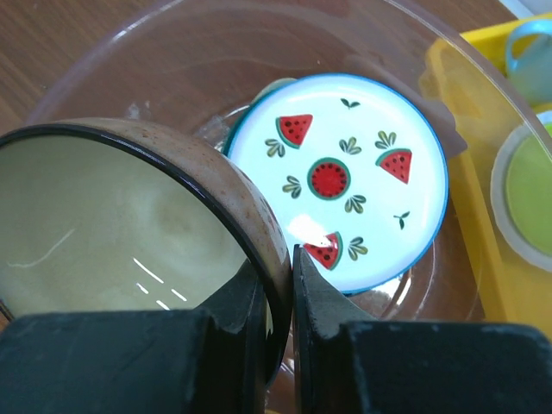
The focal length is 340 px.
estimated depth of the bowl at (121, 224) ... 6 in.
pixel (278, 138) observed depth ... 13 in.
depth diff pixel (373, 241) - pixel (276, 247) ... 8 in.
range to pixel (476, 79) ... 10 in.
pixel (9, 279) depth from viewpoint ... 6 in.
Distance (pixel (278, 138), the bowl at (121, 224)) ... 8 in.
pixel (375, 160) range from camera ... 13 in.
